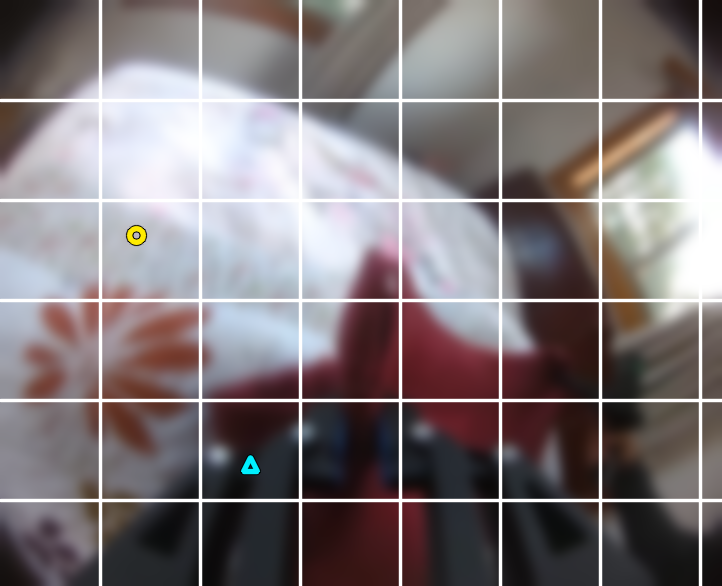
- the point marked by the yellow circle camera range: 24.4 centimeters
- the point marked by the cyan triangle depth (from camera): 6.8 centimeters
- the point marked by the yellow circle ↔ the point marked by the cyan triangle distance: 32.6 centimeters
